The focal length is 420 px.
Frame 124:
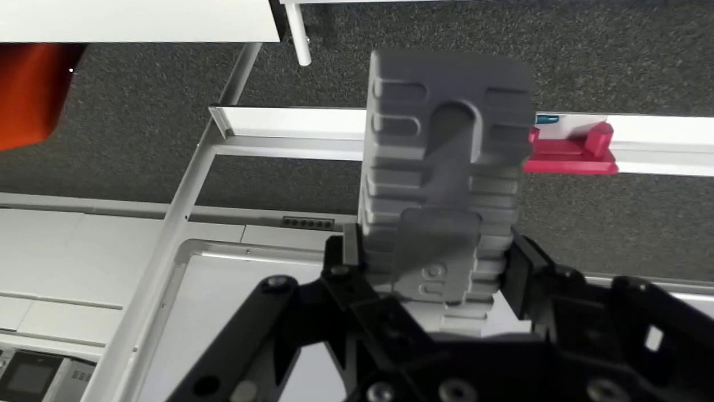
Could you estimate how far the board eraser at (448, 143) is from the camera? 138 mm
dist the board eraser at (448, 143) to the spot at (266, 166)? 1670 mm
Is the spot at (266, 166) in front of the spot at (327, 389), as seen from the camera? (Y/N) N
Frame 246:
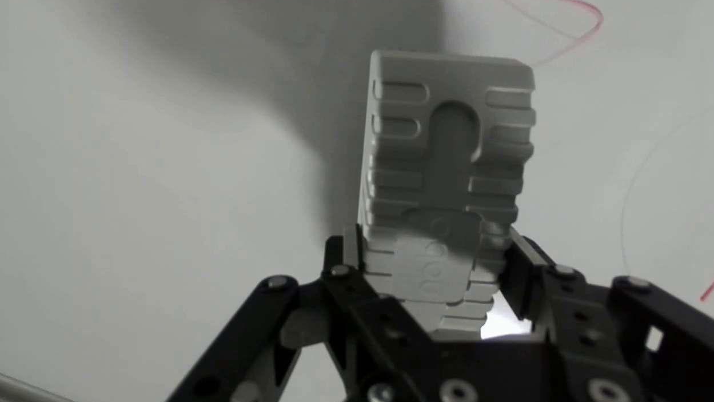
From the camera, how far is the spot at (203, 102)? 245 mm
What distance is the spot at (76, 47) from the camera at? 241 mm
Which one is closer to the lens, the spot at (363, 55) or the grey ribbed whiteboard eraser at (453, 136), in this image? the grey ribbed whiteboard eraser at (453, 136)
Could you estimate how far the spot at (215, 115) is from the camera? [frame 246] 247 mm
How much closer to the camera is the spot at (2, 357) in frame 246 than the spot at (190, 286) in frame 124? 293 mm
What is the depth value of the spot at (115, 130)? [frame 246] 255 mm
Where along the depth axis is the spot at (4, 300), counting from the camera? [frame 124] 1926 mm
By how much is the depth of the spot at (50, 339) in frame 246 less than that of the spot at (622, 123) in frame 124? 155 mm
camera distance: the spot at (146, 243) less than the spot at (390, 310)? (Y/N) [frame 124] N
